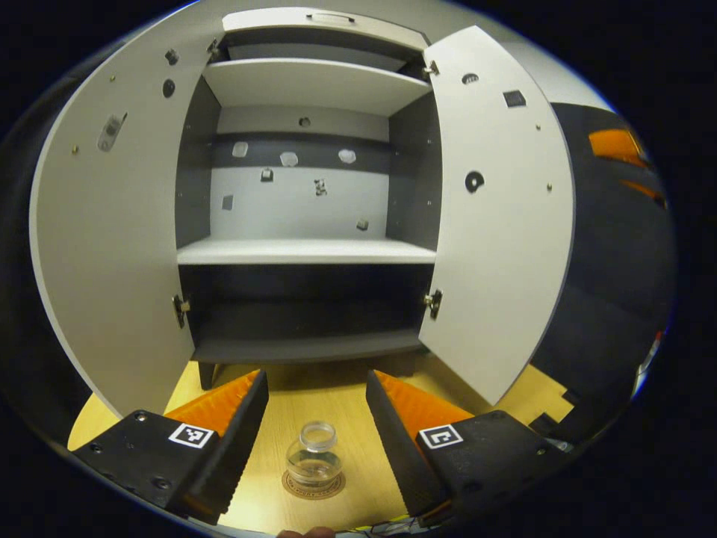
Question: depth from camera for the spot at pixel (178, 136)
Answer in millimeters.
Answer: 225mm

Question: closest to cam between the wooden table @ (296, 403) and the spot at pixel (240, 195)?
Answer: The wooden table @ (296, 403)

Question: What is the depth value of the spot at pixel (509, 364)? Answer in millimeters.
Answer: 238mm

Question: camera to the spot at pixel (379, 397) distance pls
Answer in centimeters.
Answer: 11.7cm

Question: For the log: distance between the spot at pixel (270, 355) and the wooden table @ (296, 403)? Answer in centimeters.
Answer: 13.1cm

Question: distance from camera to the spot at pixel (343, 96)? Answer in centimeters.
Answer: 45.0cm

